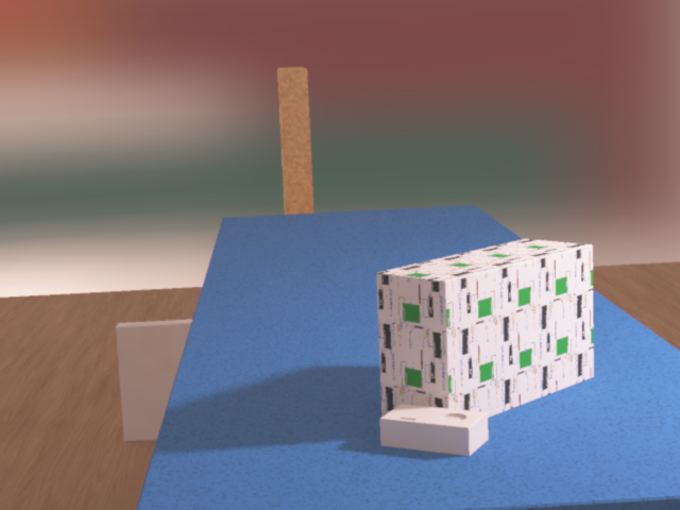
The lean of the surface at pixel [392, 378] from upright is 0 deg.
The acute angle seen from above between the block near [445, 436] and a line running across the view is 27 deg.
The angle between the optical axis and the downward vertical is 81 deg.
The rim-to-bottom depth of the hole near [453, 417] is 0.3 centimeters.
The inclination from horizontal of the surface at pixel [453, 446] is 90 deg.
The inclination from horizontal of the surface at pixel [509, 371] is 90 deg.
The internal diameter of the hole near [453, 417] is 2.6 centimeters.
